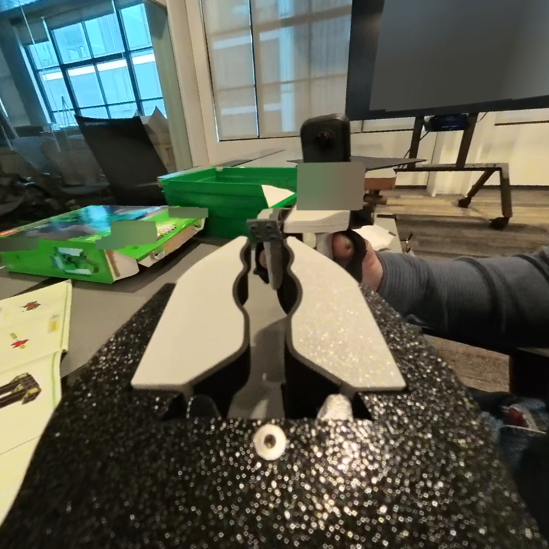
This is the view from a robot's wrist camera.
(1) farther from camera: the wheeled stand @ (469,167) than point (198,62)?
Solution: no
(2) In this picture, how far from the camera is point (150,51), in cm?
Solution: 359.2 cm
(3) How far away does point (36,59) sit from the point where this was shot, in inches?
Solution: 143.6 in
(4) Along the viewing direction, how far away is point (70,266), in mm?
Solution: 441 mm
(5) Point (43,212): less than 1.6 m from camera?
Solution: no
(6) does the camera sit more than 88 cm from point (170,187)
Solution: no
